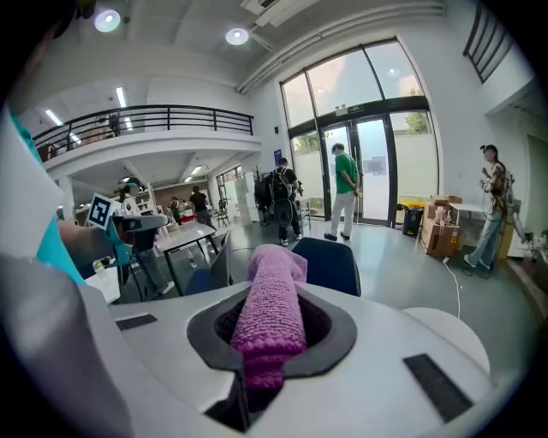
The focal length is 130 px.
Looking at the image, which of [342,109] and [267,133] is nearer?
[342,109]

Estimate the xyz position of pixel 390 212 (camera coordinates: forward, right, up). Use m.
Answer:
(2.226, 2.444, 0.095)

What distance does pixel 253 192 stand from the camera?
410.8 cm

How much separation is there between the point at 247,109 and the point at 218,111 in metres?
1.139

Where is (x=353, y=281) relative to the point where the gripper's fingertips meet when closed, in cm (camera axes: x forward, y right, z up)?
(38.2, 34.6, -23.1)

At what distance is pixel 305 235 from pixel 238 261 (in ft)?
4.695

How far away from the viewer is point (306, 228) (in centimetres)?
301.6

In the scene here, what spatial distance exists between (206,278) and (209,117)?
398.3 centimetres

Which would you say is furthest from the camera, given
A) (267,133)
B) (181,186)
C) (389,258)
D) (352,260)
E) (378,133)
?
(181,186)

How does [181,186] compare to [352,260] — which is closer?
[352,260]

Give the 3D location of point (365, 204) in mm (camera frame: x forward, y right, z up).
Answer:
(2624, 2041, 299)

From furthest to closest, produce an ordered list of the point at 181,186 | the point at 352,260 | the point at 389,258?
the point at 181,186, the point at 389,258, the point at 352,260

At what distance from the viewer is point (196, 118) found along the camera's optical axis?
2.585 metres

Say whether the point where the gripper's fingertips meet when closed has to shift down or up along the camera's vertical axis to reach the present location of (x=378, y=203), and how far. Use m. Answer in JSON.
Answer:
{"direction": "up", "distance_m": 0.358}

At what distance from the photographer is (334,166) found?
2876mm

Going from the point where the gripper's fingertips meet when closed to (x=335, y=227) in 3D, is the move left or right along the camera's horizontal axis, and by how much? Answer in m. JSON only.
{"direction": "right", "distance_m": 1.110}

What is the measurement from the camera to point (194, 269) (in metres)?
1.892

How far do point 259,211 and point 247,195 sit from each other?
2.503 feet

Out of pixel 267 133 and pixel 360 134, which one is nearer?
pixel 360 134

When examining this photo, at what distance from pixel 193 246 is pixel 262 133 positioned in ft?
12.611

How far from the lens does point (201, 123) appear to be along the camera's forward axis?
8.946 ft

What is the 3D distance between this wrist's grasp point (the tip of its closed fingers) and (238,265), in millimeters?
2023

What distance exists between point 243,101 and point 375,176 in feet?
15.111

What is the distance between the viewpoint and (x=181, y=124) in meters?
2.338

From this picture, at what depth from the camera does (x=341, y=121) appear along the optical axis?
2.354 metres

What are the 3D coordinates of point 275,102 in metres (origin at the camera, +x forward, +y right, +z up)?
(3.000, -0.034, 3.322)

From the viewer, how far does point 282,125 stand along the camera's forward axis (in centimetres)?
316.6
